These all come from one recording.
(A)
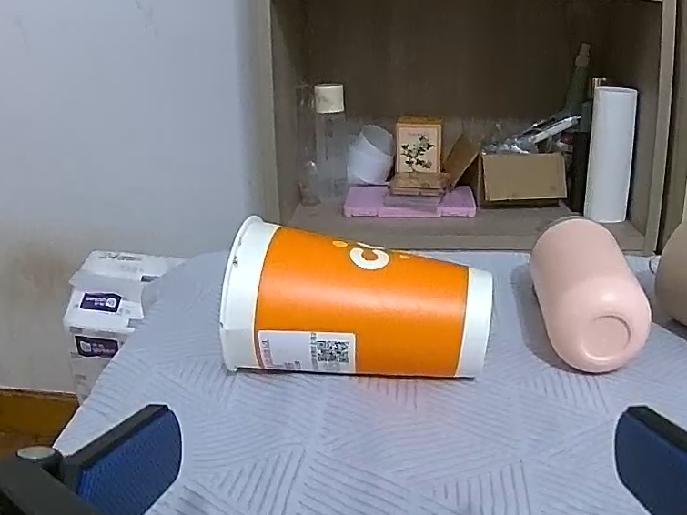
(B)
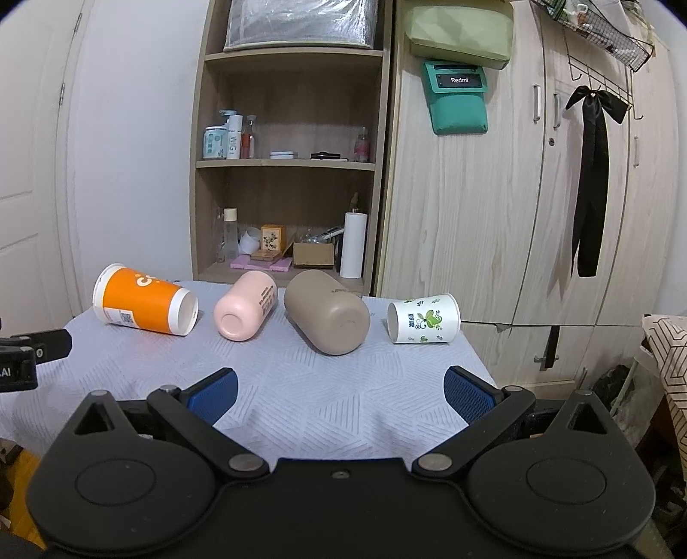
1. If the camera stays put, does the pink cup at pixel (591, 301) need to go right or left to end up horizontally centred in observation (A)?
Left
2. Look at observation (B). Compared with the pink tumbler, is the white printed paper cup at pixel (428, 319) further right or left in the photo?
Right
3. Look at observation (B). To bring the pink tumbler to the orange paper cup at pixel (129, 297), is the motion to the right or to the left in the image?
Left
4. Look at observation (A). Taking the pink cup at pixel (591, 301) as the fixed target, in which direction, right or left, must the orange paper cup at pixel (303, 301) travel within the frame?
Right
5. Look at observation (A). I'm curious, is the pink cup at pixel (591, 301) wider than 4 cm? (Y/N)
Y
